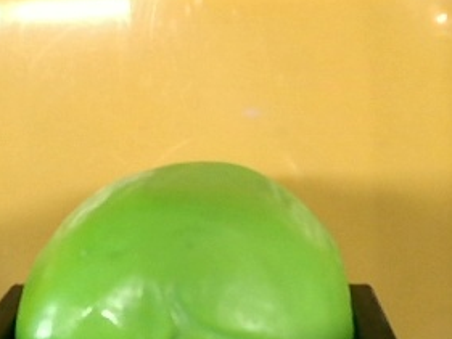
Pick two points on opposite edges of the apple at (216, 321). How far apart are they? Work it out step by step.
Physical span ≈ 6.8 cm
Edge pixels: (16, 321), (351, 321)
Span in pixels = 351 - 16 = 335 px
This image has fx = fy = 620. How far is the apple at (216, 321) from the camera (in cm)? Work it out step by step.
Distance from the camera = focal length * physical span / span in pixels = 620 * 6.8 / 335 = 12.6 cm
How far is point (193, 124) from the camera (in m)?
0.21
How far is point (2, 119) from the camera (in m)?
0.21
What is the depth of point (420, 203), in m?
0.21
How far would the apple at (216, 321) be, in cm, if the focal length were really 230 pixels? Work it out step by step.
Distance from the camera = focal length * physical span / span in pixels = 230 * 6.8 / 335 = 4.7 cm
